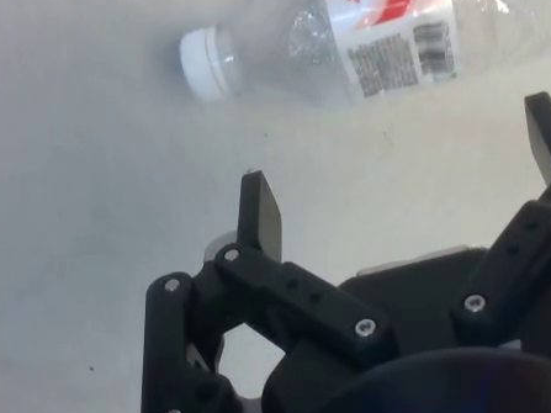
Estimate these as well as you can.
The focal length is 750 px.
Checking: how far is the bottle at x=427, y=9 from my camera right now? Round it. Approximately 0.30 m.
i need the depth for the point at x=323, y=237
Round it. Somewhere near 0.46 m.
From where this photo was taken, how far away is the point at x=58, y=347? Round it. Somewhere near 0.53 m.
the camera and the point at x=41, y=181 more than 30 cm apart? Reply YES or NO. YES
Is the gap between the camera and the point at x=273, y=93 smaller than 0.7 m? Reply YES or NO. YES
